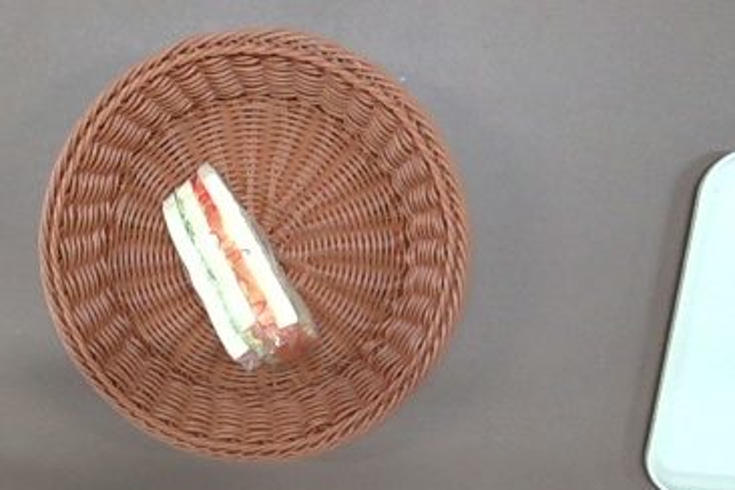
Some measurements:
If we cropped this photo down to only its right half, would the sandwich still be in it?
no
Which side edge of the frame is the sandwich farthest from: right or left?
right
